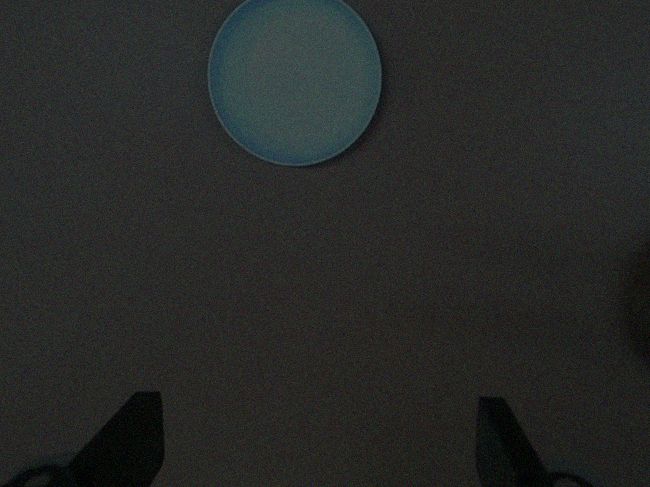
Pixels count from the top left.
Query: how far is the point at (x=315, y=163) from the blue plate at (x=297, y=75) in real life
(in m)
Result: About 0.103 metres apart.
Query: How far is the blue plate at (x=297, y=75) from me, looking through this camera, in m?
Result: Looks like 0.617 metres.
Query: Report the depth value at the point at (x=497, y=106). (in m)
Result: The camera is 0.603 metres from the point at (x=497, y=106).
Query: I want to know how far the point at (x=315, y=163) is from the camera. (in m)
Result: I'd estimate 0.619 metres.
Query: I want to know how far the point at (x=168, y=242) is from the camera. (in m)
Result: It's about 0.678 metres away.
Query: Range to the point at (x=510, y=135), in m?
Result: 0.608 metres.
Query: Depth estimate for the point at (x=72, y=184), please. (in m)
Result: Estimated at 0.677 metres.
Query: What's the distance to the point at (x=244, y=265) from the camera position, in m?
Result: It's roughly 0.673 metres from the lens.
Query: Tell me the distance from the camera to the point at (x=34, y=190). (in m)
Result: Around 0.684 metres.
